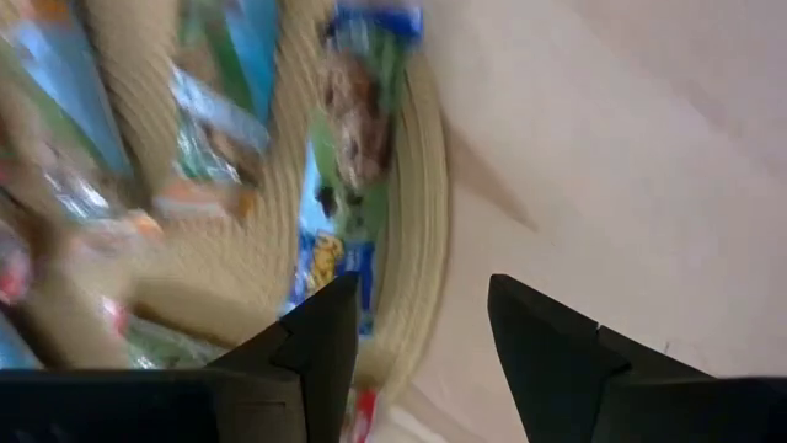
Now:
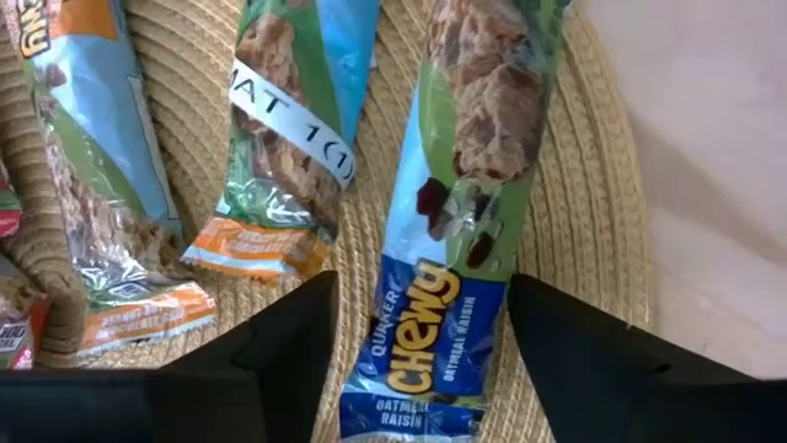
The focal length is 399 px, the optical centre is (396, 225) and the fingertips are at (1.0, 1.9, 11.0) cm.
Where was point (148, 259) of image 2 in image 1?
[109, 193]
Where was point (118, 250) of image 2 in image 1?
[84, 185]
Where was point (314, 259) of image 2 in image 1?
[243, 202]
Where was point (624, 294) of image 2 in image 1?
[433, 241]
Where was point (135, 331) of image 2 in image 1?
[100, 240]
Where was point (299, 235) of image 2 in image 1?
[231, 187]
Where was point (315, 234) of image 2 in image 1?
[243, 186]
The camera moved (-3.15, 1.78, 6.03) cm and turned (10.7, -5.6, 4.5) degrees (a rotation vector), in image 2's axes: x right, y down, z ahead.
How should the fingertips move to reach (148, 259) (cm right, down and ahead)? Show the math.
In image 1: (109, 193)
Lens distortion: small
Corrected for the turn = (109, 193) rotated by (-10.7, 5.6, -4.5) degrees = (164, 287)
Parallax in y = 287 - 259 = 28 px
Pixels from centre = 287 - 225 = 62 px
Depth = (focal length * move down - pixels from centre * move ahead) / parallax = (399 * 1.78 - 62 * 6.03) / 28 = (710.22 - 373.86) / 28 = 336.36 / 28 = 12.0 cm
Right of the camera = (x - centre x) * depth / focal length = (148 - 396) * 12.0 / 399 = -7.5 cm
Down from the camera = (y - centre y) * depth / focal length = (259 - 225) * 12.0 / 399 = 1.0 cm
Offset = (right, down, depth) - fingertips = (-7.5, 1.0, 12.0) - (1.0, 1.9, 11.0) = (-8.5, -0.9, 1.0) cm
Between the fingers? no
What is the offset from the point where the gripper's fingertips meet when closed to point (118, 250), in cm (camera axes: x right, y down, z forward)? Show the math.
In image 1: (84, 185)
Lens distortion: small
Corrected for the turn = (84, 185) rotated by (-10.7, 5.6, -4.5) degrees = (142, 282)
Parallax in y = 282 - 250 = 32 px
Pixels from centre = 282 - 225 = 57 px
Depth = (focal length * move down - pixels from centre * move ahead) / parallax = (399 * 1.78 - 57 * 6.03) / 32 = (710.22 - 343.71) / 32 = 366.51 / 32 = 11.5 cm
Right of the camera = (x - centre x) * depth / focal length = (118 - 396) * 11.5 / 399 = -8.0 cm
Down from the camera = (y - centre y) * depth / focal length = (250 - 225) * 11.5 / 399 = 0.7 cm
Offset = (right, down, depth) - fingertips = (-8.0, 0.7, 11.5) - (1.0, 1.9, 11.0) = (-9.0, -1.2, 0.5) cm
Between the fingers? no
